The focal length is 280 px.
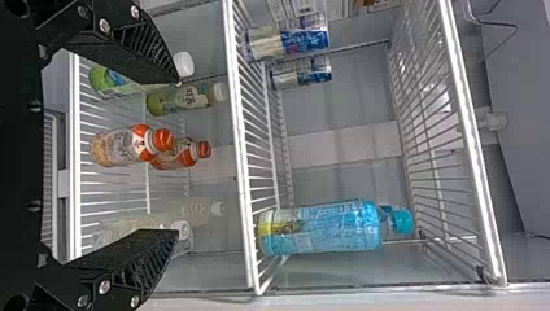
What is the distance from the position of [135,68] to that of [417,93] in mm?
475

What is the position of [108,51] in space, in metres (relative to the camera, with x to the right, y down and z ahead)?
(-0.076, -0.046, 0.123)

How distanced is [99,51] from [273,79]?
47.3cm

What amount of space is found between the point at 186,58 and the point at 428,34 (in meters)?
0.386

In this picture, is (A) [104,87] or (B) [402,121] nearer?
(A) [104,87]

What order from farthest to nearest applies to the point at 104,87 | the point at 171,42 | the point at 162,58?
the point at 171,42, the point at 104,87, the point at 162,58

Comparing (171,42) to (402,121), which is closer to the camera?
(171,42)

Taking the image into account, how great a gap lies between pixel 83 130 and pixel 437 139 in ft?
2.327

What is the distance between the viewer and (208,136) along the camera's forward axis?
76.6 centimetres

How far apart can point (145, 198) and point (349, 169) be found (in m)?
0.471

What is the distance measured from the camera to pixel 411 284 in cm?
35.0

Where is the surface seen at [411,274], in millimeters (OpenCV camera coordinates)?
(190, 172, 401)

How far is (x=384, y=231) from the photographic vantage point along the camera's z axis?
0.374 m

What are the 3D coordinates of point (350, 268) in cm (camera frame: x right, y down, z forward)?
(11.4, 18.4, 45.0)

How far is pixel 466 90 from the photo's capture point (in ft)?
1.079

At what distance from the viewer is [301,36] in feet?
1.360

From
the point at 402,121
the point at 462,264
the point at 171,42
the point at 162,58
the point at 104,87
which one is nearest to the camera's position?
the point at 162,58

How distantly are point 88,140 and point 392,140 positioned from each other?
0.618 m

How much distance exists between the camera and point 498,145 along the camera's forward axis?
60.6 cm

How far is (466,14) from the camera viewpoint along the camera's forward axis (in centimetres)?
37.3

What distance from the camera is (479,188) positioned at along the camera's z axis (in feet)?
1.034

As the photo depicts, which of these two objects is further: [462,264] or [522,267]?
[462,264]

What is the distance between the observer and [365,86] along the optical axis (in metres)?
0.701
